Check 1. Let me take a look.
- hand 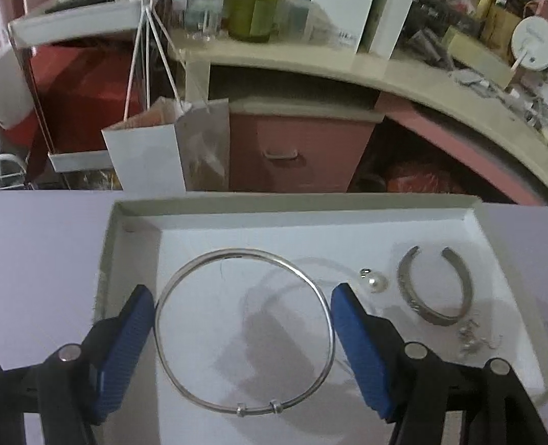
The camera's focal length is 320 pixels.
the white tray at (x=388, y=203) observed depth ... 22.8 centimeters
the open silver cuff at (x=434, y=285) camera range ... 21.0 centimeters
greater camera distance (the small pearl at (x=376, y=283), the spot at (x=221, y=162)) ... the spot at (x=221, y=162)
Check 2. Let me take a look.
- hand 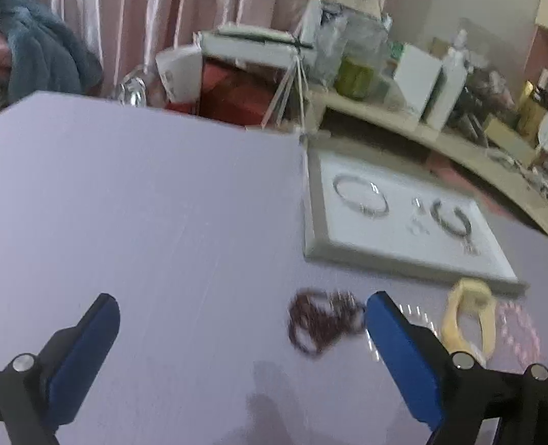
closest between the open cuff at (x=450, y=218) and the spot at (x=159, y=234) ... the spot at (x=159, y=234)
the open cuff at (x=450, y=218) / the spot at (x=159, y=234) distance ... 37.4 centimeters
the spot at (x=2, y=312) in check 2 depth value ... 15.1 centimeters
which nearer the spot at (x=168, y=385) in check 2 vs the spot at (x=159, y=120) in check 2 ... the spot at (x=168, y=385) in check 2
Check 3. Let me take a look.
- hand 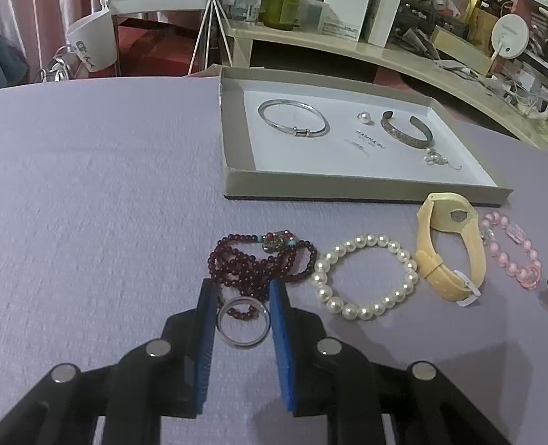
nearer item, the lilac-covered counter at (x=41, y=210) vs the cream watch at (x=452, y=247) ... the lilac-covered counter
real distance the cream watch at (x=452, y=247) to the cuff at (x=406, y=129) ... 18.1 centimeters
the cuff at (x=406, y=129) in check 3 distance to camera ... 35.1 centimeters
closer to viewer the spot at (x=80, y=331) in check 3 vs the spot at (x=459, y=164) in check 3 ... the spot at (x=80, y=331) in check 3
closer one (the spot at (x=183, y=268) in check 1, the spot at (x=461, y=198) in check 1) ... the spot at (x=183, y=268) in check 1
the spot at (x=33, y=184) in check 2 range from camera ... 24.5 centimeters
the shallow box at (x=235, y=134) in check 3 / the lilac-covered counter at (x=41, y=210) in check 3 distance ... 17.7 centimeters
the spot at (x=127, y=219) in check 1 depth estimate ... 18.2 centimeters
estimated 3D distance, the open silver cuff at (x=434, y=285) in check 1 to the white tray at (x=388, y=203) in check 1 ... 7.2 centimeters
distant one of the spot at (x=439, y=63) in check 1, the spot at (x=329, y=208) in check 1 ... the spot at (x=439, y=63) in check 1
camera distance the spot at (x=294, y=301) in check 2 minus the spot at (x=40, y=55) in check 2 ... -35.3 centimeters
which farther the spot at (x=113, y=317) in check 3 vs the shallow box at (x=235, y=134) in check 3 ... the shallow box at (x=235, y=134) in check 3
